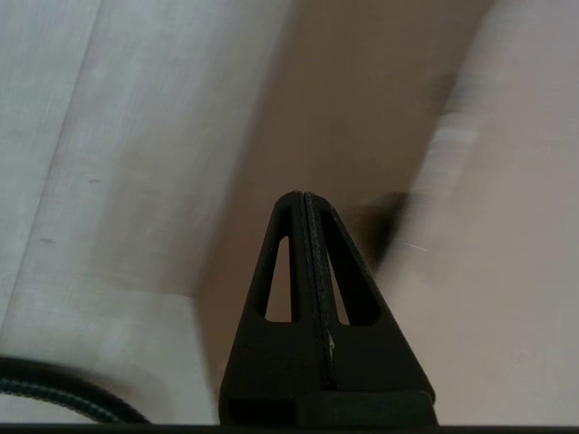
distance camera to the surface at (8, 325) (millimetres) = 246
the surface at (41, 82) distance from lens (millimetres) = 197
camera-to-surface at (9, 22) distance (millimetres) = 187
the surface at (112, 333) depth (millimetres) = 280
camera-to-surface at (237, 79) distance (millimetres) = 232
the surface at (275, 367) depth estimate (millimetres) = 73
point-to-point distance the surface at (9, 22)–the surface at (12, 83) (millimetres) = 29
